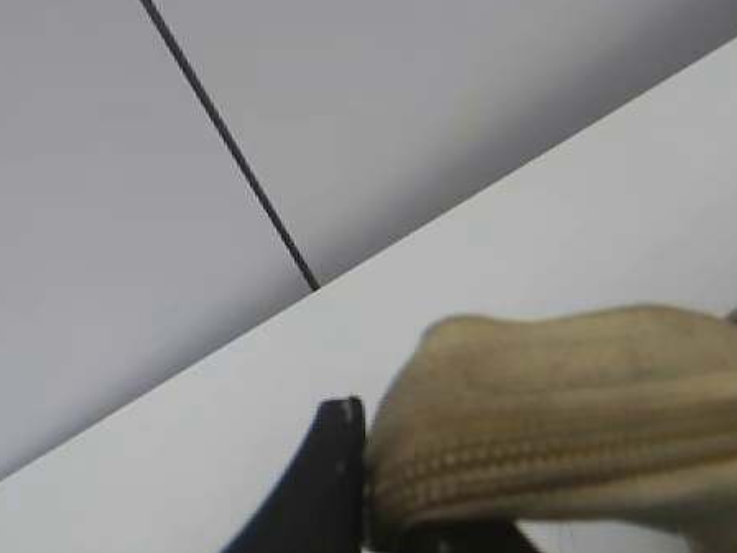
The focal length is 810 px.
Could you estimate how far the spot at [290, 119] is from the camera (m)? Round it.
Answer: 0.47 metres, roughly.
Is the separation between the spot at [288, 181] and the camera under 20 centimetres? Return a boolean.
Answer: false
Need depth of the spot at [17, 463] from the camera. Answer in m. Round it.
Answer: Maybe 0.51 metres.
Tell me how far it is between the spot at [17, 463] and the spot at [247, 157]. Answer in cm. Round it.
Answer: 24 centimetres
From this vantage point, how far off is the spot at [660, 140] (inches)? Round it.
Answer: Roughly 19 inches.
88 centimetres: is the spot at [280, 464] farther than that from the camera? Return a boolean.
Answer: false
